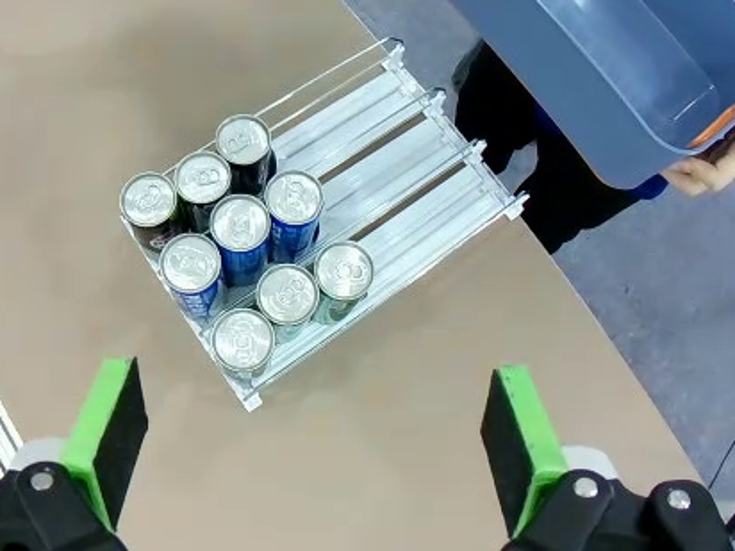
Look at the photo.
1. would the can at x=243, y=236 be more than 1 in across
Yep.
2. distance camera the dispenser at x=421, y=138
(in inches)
29 in, roughly.
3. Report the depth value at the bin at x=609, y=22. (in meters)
The bin at x=609, y=22 sits about 0.55 m away.
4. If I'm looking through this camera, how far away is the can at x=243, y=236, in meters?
Estimated at 0.54 m.
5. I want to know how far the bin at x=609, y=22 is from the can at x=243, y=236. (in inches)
Approximately 16 in.
